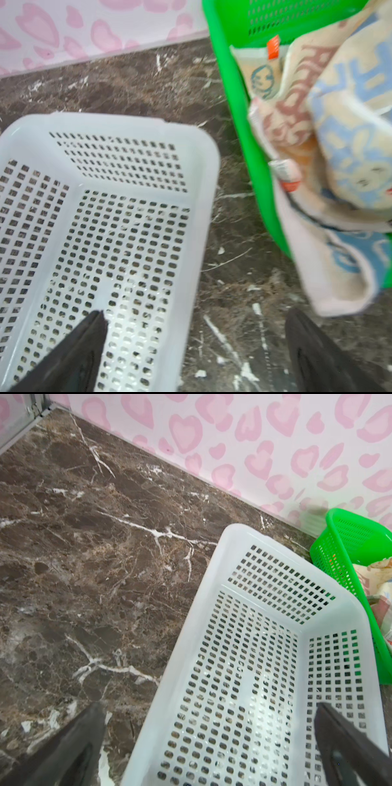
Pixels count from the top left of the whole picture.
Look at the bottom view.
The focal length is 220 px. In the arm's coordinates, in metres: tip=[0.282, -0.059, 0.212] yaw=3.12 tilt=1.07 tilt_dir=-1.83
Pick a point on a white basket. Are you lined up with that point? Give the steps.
White basket: pixel (241, 536)
Where the gripper would land if it went straight down: (148, 726)
Offset right in the image ≈ 0.100 m
Offset up in the image ≈ 0.225 m
Image right, in the arm's axes = (cos(yaw), sin(yaw)) = (cos(3.12), sin(3.12)) = (-1.000, 0.022)
Image up, in the arm's axes = (-sin(yaw), cos(yaw)) = (-0.022, -1.000)
Move = offset right × image right + offset up × image up = 0.100 × (-1.000, 0.022) + 0.225 × (-0.022, -1.000) = (-0.105, -0.223) m
Goal = tip + move = (0.282, -0.059) + (-0.105, -0.223) = (0.177, -0.282) m
Distance to move = √((-0.105)² + (-0.223)²) = 0.246 m
Lined up (within 0.02 m)? 0.246 ≥ 0.02, so no
